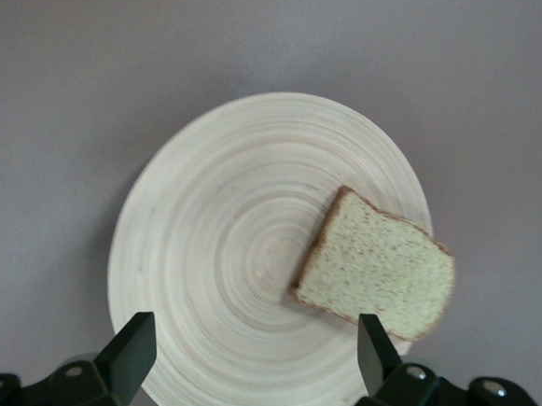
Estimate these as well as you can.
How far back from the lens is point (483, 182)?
about 45.1cm
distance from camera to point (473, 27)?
about 43.6cm
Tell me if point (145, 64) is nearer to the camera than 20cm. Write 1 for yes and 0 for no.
0
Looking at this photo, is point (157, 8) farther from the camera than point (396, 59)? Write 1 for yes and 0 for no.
0
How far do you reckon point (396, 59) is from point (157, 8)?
about 25.4cm
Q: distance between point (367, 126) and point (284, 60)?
about 10.2cm
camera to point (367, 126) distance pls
about 33.1cm
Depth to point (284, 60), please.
about 34.8cm
